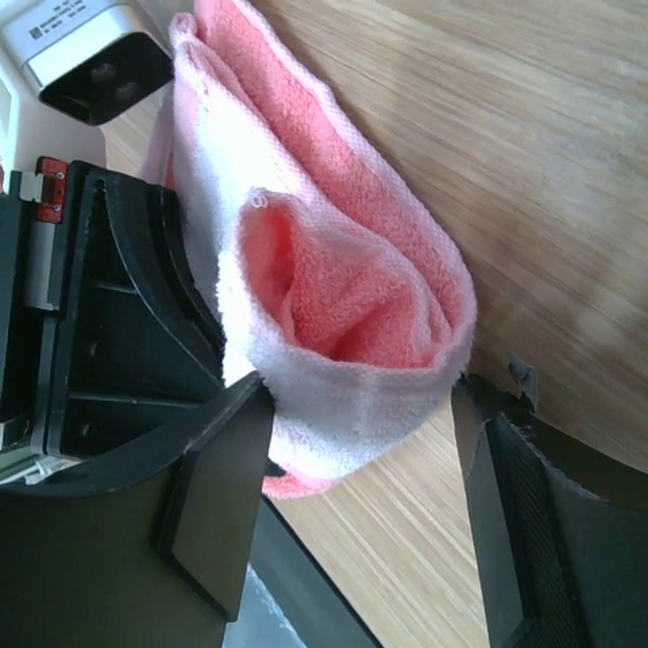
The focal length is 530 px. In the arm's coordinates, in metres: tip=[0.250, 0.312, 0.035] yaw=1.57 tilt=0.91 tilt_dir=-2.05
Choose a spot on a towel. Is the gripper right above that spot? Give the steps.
Towel: at (340, 290)
Going straight down, the gripper lands at: (362, 387)
Error right in the image ≈ -0.006 m
Error up in the image ≈ 0.028 m
Image right, in the arm's axes = (cos(yaw), sin(yaw)) = (cos(1.57), sin(1.57)) = (0.001, 1.000)
Image up, in the arm's axes = (-sin(yaw), cos(yaw)) = (-1.000, 0.001)
Move = error right × image right + error up × image up = -0.006 × (0.001, 1.000) + 0.028 × (-1.000, 0.001) = (-0.028, -0.006) m
Goal = tip + move = (0.250, 0.312) + (-0.028, -0.006) = (0.222, 0.306) m
Length of the move = √((-0.028)² + (-0.006)²) = 0.029 m
Lined up (within 0.02 m)? 0.029 ≥ 0.02, so no
